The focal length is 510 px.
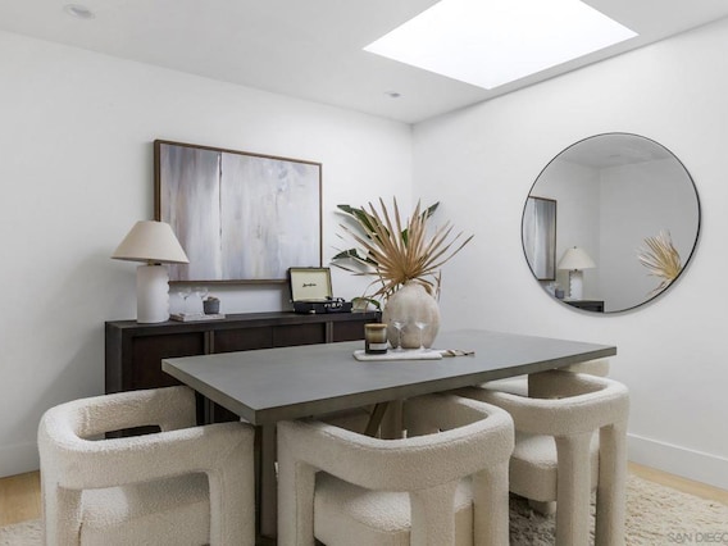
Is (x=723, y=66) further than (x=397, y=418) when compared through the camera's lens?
Yes

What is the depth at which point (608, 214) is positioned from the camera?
3.29m

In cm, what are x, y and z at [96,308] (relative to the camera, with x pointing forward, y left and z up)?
(309, 165, -22)

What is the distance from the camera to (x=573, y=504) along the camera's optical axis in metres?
1.60

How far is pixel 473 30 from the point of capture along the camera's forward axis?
3.58 metres

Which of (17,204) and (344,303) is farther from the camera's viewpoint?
(344,303)

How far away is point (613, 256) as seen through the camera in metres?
3.23

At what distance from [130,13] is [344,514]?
266cm

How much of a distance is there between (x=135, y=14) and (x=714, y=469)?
12.9 feet

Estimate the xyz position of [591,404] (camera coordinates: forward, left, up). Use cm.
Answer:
(160, -71, -41)

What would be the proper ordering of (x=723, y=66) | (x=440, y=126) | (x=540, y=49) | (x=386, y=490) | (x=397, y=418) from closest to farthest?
(x=386, y=490)
(x=397, y=418)
(x=723, y=66)
(x=540, y=49)
(x=440, y=126)

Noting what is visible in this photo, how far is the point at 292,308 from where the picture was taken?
3.80 metres

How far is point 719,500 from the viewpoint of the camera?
2.56 metres

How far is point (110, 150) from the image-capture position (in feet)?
10.3

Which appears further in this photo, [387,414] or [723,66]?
[723,66]

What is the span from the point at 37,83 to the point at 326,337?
7.73 feet

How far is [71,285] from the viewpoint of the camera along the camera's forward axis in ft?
9.87

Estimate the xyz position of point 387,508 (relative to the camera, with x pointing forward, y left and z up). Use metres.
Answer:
(1.30, -0.06, -0.60)

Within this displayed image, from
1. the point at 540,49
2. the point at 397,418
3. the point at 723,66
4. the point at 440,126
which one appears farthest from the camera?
the point at 440,126

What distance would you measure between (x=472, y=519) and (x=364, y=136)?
3.50 meters

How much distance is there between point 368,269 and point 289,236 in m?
0.89

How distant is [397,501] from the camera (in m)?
1.34

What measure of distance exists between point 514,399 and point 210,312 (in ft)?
7.12
